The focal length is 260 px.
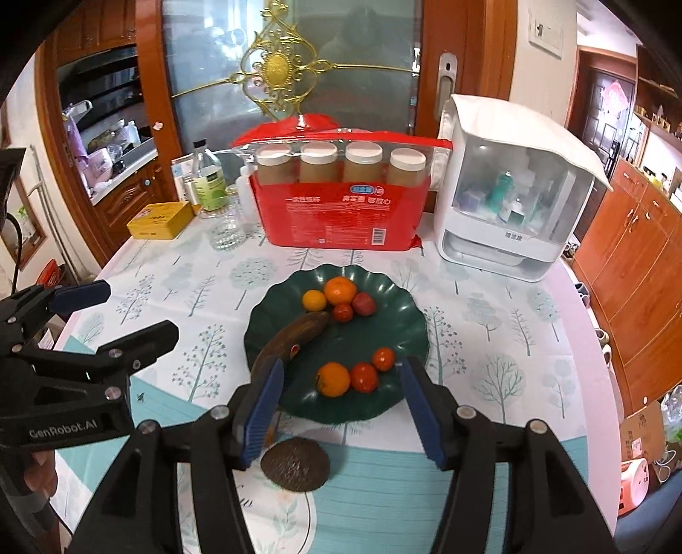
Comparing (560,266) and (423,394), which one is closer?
(423,394)

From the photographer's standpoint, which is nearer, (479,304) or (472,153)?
(472,153)

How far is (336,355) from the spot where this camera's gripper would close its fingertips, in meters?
0.21

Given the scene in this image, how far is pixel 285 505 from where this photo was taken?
210 mm

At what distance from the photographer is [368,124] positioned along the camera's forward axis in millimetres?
482

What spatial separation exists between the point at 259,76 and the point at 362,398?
64.5cm

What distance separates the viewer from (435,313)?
38.3cm

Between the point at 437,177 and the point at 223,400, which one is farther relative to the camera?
the point at 437,177

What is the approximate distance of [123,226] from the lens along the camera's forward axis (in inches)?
42.32

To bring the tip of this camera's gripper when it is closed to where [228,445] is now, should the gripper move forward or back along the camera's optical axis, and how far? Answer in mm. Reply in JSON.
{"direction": "back", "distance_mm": 63}

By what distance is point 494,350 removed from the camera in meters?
0.33

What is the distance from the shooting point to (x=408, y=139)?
32.0cm

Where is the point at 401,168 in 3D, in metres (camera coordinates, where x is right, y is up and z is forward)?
(0.087, 0.182, 0.343)

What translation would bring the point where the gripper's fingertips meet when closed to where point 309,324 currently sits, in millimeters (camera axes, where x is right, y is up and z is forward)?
(-42, -3, 199)

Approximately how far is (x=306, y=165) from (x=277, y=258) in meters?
0.18

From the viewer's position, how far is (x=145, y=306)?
388mm

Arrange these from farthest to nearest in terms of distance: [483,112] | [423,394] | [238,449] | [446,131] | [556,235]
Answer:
[446,131]
[556,235]
[483,112]
[423,394]
[238,449]

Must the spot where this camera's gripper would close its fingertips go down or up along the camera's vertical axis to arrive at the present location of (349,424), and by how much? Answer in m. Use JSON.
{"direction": "down", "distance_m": 0.117}

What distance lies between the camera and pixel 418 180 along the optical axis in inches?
13.93

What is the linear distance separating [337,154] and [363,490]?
0.44m

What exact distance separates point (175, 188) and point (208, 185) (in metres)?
0.20

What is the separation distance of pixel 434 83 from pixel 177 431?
0.61m

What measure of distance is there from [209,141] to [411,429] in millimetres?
752

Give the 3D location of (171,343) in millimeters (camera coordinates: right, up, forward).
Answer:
(-97, -28, 123)

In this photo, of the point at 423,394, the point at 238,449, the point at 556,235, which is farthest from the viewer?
the point at 556,235

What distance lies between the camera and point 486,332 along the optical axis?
0.35 m

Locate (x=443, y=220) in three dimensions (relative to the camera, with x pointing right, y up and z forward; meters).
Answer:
(0.169, 0.122, 0.400)
